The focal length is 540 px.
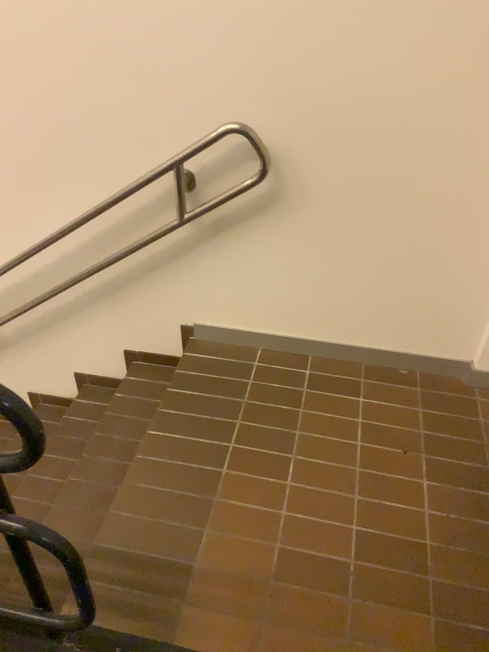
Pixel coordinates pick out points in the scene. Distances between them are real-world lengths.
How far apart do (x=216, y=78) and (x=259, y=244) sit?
1.86 ft

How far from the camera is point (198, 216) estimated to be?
1888mm

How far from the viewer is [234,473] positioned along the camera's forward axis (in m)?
1.70

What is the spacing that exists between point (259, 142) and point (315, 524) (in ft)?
3.84

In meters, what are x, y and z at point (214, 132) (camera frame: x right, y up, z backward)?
(-0.09, 0.59, -1.71)

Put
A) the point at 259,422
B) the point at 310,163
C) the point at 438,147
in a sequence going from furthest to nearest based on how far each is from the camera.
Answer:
1. the point at 259,422
2. the point at 310,163
3. the point at 438,147

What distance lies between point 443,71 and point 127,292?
138 cm

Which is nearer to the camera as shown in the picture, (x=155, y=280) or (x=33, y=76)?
(x=33, y=76)

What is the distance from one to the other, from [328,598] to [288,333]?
1002 mm

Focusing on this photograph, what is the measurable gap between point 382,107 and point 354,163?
0.18 m

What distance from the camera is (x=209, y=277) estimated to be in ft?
6.77

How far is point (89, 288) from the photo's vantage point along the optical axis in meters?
2.22

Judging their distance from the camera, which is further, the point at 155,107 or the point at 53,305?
the point at 53,305

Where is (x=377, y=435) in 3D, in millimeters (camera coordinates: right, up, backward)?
(455, -397, -1838)

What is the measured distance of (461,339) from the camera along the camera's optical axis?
1986mm

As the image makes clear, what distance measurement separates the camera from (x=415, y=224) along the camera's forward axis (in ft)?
5.75

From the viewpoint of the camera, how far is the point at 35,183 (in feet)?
6.50

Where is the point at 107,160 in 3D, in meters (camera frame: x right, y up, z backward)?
(-0.47, 0.55, -1.86)

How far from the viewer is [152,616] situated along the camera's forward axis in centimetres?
134

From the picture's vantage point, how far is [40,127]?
72.5 inches

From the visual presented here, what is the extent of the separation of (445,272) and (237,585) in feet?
3.89

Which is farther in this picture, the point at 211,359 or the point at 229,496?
the point at 211,359

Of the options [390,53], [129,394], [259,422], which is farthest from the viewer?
[129,394]
